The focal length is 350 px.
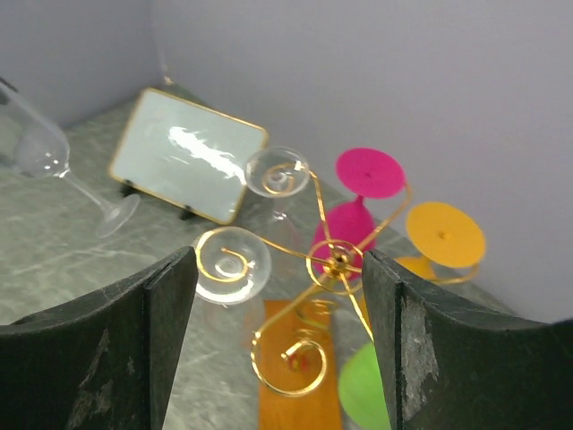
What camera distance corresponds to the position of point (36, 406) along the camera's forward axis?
5.6cm

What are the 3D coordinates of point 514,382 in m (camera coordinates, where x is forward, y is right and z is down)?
(0.052, 0.033, 0.025)

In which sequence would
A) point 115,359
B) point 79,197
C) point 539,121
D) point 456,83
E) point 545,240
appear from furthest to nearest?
point 79,197 → point 545,240 → point 456,83 → point 539,121 → point 115,359

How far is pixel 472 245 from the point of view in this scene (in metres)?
0.321

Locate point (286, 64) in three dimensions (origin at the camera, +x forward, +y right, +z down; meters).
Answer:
(0.703, -0.013, -0.295)

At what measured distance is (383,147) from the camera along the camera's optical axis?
65.6 centimetres

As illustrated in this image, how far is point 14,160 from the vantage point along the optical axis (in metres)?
0.352

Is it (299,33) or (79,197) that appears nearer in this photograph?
(299,33)

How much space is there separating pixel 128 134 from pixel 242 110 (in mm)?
281

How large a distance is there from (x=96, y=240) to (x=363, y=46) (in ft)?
1.977

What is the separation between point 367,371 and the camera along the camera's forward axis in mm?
328

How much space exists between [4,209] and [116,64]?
0.447 m

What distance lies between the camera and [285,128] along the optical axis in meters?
0.818

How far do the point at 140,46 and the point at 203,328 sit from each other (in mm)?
764

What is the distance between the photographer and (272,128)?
85.0cm

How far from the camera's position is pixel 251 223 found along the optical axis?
0.735m

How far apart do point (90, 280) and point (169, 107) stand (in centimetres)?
37.8

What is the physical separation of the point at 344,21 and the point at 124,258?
1.869 feet

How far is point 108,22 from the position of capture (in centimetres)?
83.4

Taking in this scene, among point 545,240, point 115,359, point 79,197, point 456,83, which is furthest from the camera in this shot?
point 79,197

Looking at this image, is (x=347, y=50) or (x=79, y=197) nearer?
(x=347, y=50)

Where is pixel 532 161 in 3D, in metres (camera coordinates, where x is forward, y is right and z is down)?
(0.491, 0.337, -0.071)

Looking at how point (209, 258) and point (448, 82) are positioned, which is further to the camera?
point (448, 82)
